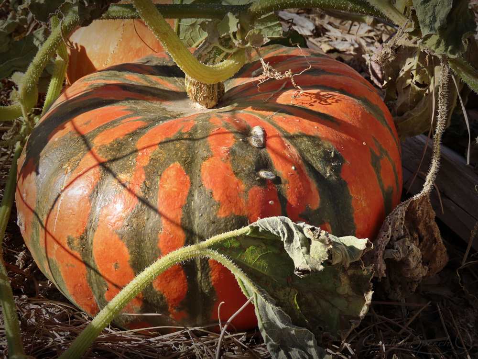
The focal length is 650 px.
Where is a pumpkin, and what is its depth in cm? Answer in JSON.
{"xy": [196, 177], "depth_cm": 50.7}
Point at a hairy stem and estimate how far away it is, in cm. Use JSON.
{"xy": [176, 10], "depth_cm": 59.2}
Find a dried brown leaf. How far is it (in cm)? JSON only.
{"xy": [407, 249], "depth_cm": 54.0}
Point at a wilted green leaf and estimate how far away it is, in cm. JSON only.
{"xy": [302, 283], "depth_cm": 50.6}
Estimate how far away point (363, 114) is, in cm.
57.4
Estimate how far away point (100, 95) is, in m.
0.603
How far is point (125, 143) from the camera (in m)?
0.531
